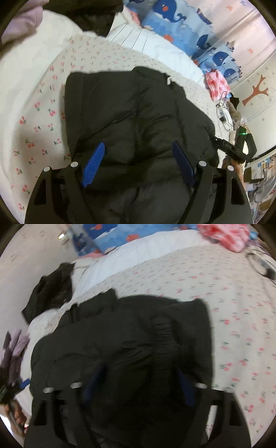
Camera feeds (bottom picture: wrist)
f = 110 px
Between the spot at <57, 314> and the spot at <179, 287>, the object deeper in the scene is the spot at <57, 314>.
The distance between the lens and the spot at <69, 307> is 50 centimetres.
The camera's distance to the spot at <211, 262> comes out to 22 centimetres.
The photo places the spot at <212, 280> at a depth of 20 centimetres.
The photo places the spot at <161, 282> at a depth of 27 centimetres.
The distance between the lens and the spot at <73, 296> is 55 centimetres.
